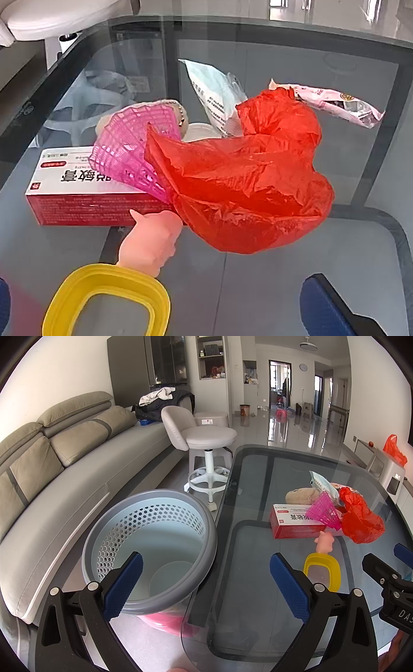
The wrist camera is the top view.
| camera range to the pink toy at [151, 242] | 0.22 metres. |
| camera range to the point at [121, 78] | 0.44 metres. |
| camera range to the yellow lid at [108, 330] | 0.20 metres. |
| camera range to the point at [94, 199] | 0.24 metres. |
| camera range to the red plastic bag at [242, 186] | 0.15 metres. |
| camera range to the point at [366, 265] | 0.25 metres. |
